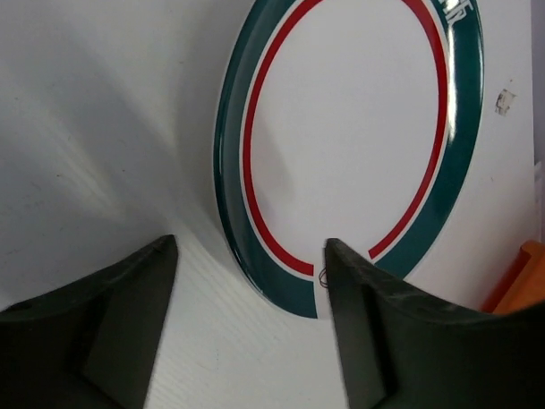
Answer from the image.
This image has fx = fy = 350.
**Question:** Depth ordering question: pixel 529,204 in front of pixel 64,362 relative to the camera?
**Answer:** no

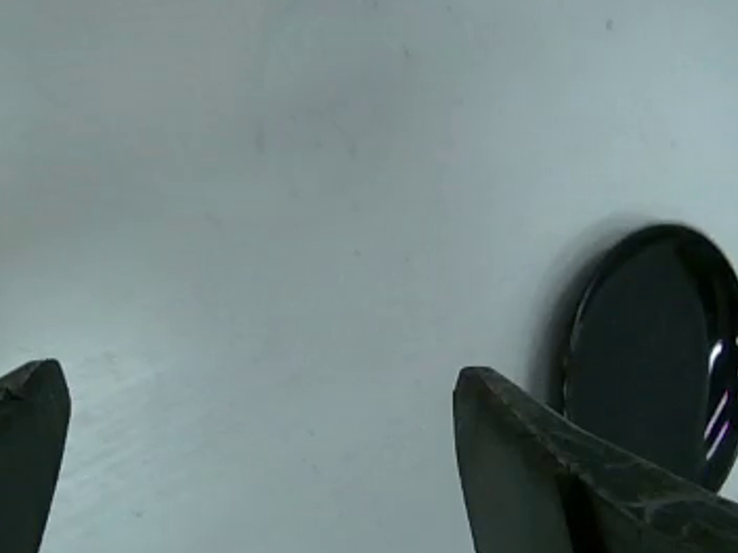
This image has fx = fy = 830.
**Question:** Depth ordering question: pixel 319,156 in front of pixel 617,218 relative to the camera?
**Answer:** yes

